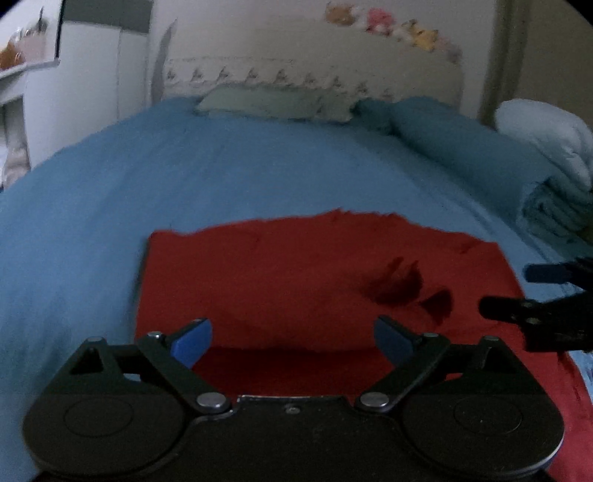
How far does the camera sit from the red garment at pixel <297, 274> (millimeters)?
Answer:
261
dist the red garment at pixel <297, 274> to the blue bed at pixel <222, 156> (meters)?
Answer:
0.396
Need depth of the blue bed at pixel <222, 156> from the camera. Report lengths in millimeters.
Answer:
543
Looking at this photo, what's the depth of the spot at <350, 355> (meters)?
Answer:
0.197
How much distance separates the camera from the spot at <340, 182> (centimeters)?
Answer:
49.9
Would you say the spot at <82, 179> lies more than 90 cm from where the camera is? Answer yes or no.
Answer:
No.
